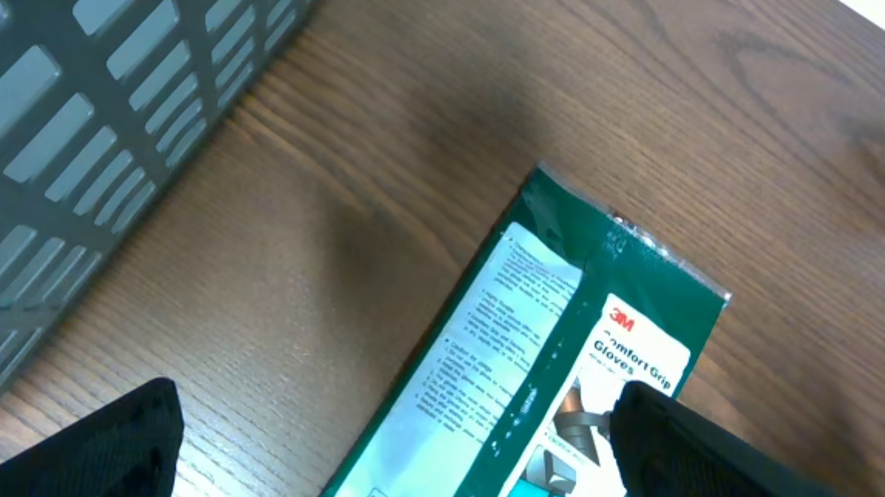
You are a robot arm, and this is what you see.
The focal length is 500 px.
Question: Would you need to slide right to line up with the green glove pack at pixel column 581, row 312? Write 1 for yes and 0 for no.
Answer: 1

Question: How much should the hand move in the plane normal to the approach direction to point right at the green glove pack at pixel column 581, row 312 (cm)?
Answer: right 10.5, then down 9.2

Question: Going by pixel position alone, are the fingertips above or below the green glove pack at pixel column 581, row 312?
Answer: below

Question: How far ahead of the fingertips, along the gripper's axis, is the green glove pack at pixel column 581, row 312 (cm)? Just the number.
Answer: 16.1

